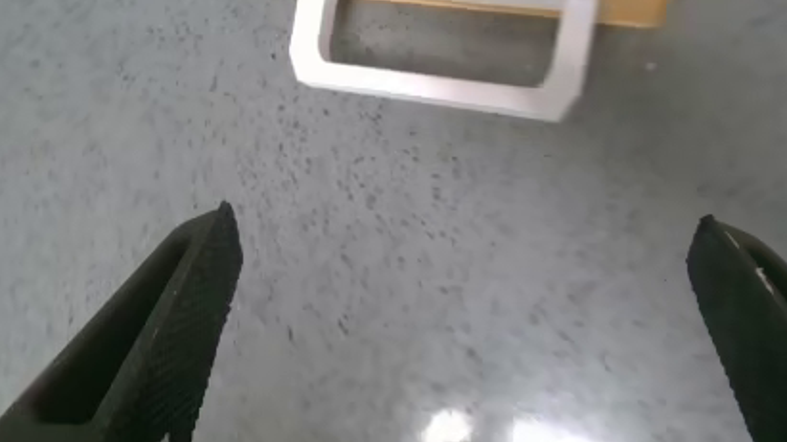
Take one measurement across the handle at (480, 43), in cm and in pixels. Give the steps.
Physical span: about 14.3 cm
Edges: (293, 26), (587, 53)
Span in pixels = sqrt((587 - 293)^2 + (53 - 26)^2) = 295 px
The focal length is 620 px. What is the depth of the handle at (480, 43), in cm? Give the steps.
Distance = focal length * physical span / span in pixels = 620 * 14.3 / 295 = 30.1 cm
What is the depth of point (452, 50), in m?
0.33
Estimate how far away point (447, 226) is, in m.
0.34
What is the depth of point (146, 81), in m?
0.38
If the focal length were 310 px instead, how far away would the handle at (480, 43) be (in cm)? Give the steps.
Distance = focal length * physical span / span in pixels = 310 * 14.3 / 295 = 15.0 cm
